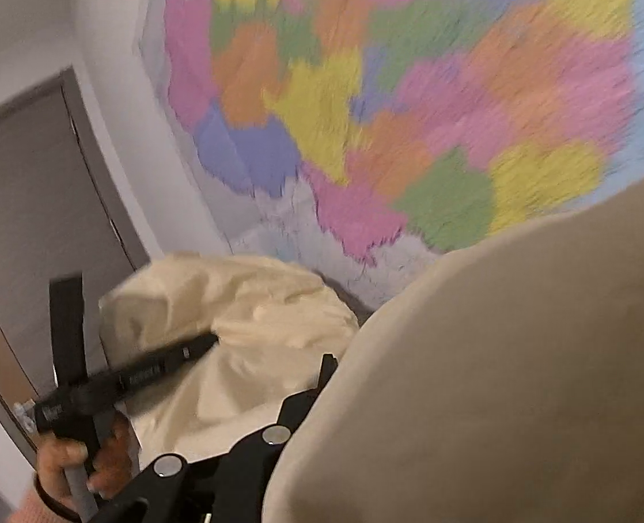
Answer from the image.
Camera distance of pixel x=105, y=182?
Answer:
111.2cm
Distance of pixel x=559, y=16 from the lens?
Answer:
12.4cm
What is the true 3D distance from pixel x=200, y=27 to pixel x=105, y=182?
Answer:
102.4cm
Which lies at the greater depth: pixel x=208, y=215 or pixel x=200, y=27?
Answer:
pixel x=208, y=215
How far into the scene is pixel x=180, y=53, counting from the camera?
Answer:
38.3cm
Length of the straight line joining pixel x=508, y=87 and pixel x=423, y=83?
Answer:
6.0cm
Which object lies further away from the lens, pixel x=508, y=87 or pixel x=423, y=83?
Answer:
pixel x=423, y=83
